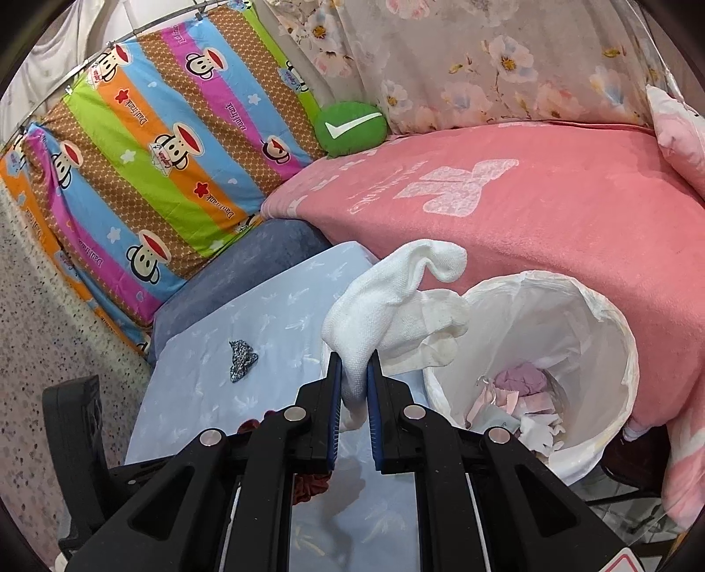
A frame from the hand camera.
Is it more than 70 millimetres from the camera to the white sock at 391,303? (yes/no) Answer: yes
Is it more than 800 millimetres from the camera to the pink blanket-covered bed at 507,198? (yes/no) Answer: no
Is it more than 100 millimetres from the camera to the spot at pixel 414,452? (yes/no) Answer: no
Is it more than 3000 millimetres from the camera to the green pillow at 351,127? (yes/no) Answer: no
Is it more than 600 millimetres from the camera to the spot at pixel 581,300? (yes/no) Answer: no
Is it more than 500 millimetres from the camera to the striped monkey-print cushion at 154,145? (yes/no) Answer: yes
